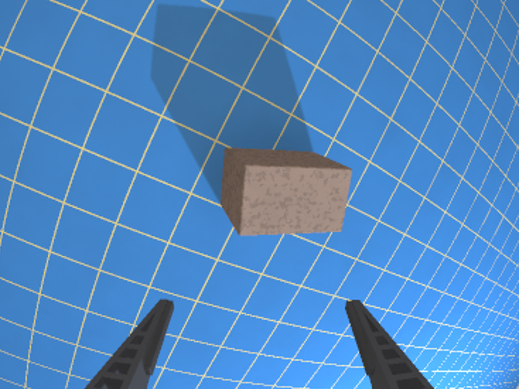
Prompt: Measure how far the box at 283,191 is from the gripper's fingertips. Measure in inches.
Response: About 4.6 in.

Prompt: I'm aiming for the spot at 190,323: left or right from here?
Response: Left.

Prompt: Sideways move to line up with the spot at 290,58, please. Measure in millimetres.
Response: 27 mm right.

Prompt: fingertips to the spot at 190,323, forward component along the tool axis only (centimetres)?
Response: About 15.8 cm.

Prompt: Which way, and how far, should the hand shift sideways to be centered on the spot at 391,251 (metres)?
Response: 0.160 m right.

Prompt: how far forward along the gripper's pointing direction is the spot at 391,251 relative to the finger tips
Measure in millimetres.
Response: About 232 mm.

